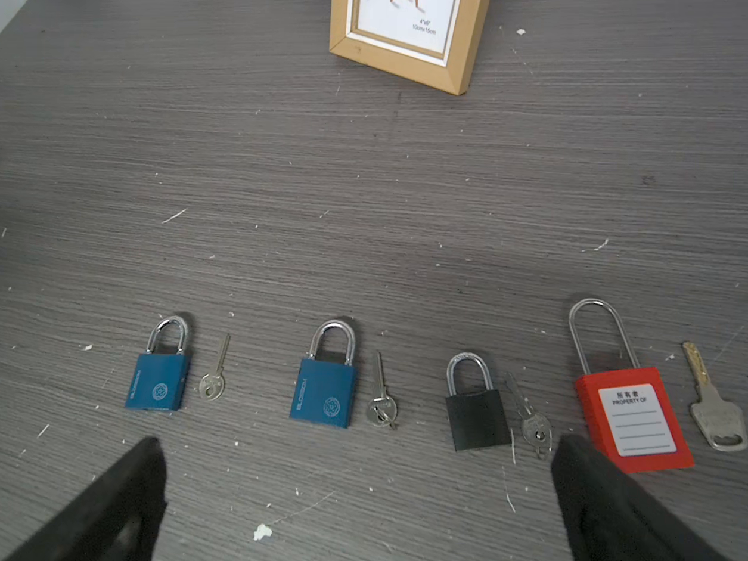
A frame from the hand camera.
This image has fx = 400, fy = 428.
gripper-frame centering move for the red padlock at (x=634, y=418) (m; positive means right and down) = 0.14, 0.09
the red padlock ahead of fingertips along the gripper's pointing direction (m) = 0.08
